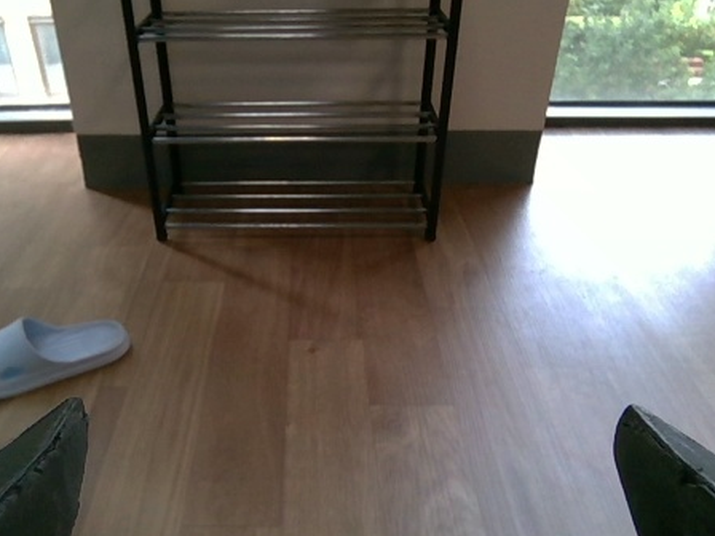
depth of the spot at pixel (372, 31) 44.3 in
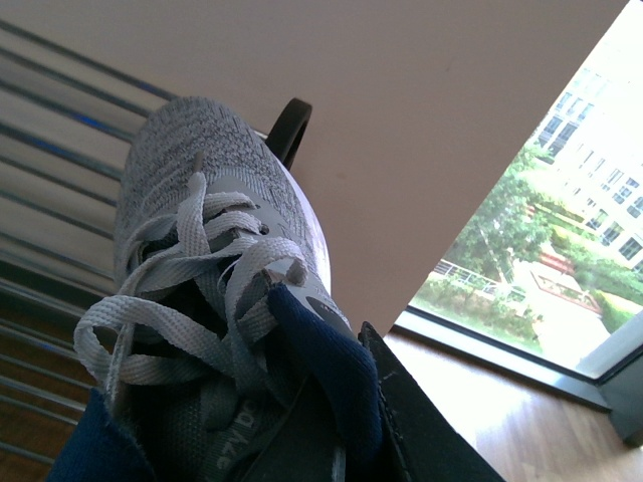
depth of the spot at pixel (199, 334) 3.5 in
